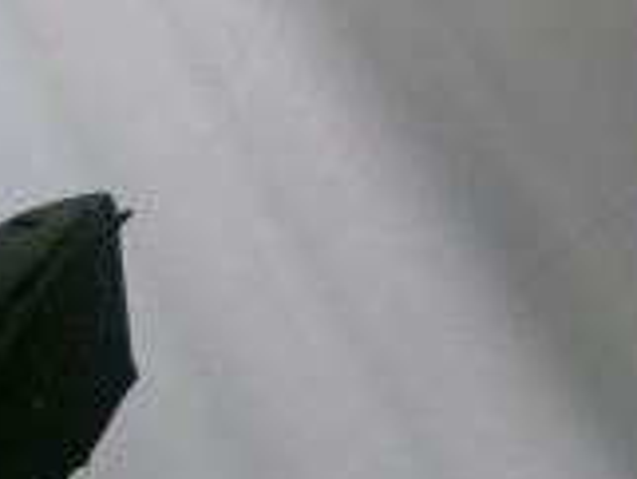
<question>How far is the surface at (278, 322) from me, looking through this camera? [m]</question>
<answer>0.301 m</answer>
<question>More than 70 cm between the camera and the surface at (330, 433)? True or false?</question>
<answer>False</answer>
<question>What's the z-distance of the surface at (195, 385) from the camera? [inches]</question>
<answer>11.9 in</answer>
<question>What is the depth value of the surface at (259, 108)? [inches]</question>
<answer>12.3 in</answer>
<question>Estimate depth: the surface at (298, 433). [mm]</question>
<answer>296 mm</answer>
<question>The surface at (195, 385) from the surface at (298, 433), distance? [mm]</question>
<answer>39 mm</answer>
